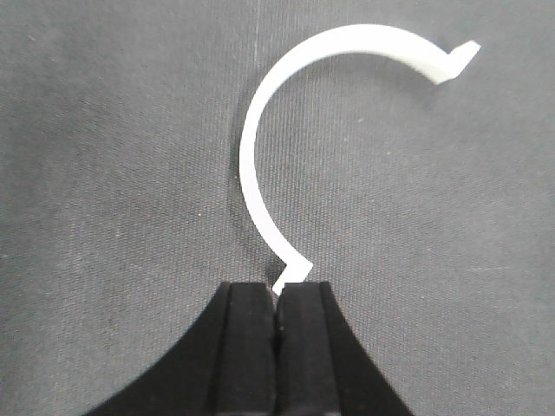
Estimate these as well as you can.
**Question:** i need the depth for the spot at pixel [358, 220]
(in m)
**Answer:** I'd estimate 0.270 meters.

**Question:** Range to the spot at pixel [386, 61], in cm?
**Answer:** Around 28.0 centimeters.

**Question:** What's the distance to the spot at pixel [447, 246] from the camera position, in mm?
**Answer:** Maybe 276 millimeters.

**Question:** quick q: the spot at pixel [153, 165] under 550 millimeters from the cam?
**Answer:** yes

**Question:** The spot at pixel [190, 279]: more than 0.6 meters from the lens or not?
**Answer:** no

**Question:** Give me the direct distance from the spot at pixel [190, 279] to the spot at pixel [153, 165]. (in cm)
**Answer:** I get 7.2 centimeters.

